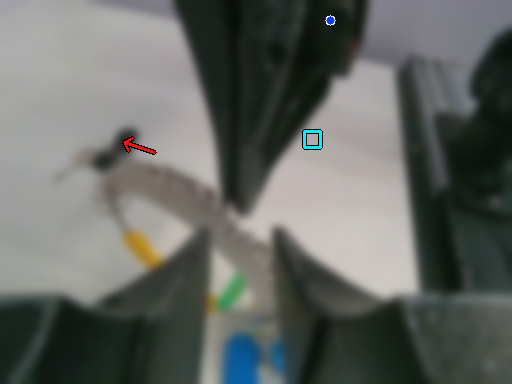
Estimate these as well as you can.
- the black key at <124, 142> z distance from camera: 38.0 cm
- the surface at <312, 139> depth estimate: 43.8 cm
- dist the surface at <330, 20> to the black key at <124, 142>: 30.1 cm
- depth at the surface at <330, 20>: 13.5 cm
